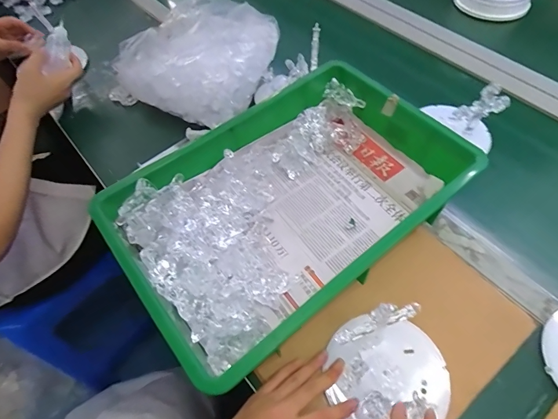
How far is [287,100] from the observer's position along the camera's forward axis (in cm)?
53.1

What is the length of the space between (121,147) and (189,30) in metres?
0.244

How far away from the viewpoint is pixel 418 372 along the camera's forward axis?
15.21 inches

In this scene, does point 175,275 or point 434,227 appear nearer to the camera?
point 175,275

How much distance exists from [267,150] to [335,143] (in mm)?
107

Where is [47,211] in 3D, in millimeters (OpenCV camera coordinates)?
(-452, 4, 705)

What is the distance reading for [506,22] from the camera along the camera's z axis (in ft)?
2.591

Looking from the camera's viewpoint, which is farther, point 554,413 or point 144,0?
point 144,0

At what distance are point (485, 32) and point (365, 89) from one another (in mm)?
505

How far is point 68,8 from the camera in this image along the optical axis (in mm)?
864

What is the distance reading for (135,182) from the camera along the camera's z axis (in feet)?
1.457

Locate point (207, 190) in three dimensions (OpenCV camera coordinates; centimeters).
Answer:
(-9.6, -2.6, 48.2)

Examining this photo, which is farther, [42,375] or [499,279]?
[42,375]

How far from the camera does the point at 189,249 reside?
0.425m

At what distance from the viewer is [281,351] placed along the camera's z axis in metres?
0.406

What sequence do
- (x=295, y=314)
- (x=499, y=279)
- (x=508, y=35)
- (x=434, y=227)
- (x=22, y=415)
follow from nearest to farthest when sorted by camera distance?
(x=295, y=314) < (x=499, y=279) < (x=434, y=227) < (x=508, y=35) < (x=22, y=415)

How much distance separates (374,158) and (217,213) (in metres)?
0.258

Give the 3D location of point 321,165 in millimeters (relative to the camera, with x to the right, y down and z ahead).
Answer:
(65, -66, 541)

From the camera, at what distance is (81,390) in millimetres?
1124

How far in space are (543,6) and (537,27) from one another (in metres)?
0.039

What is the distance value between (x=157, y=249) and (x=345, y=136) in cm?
31.8

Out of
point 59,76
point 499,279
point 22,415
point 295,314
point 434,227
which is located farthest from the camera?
point 22,415

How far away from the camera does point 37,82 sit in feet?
1.839
